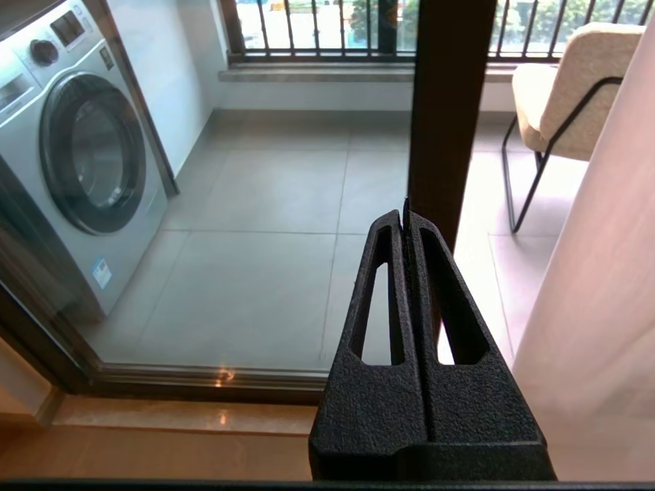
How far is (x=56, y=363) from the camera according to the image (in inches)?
46.84

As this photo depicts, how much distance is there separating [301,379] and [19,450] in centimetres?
76.5

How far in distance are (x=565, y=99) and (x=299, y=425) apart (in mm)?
1128

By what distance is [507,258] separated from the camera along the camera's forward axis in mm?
1489

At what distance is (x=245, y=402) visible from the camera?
50.51 inches

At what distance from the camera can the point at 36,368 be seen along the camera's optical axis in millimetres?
1217

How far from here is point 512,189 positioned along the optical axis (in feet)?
5.609

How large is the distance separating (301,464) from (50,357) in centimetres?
69.6

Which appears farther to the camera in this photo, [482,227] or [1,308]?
[482,227]

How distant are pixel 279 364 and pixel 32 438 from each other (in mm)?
701

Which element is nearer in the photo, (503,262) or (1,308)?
(1,308)

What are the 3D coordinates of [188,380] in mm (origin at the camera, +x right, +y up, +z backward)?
(-395, -386, -1287)

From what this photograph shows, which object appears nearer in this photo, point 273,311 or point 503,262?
point 273,311

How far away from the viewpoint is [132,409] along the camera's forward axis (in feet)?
4.330

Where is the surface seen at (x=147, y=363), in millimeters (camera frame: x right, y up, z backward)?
(-508, -337, -1288)

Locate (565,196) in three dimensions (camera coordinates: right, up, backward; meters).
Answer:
(0.923, 0.189, -1.643)

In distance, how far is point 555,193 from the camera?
1.670 meters

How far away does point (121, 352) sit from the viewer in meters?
1.247

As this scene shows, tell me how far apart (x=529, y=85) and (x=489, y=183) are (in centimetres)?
52.0

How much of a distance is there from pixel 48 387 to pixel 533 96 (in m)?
1.630

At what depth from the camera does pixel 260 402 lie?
127.7cm
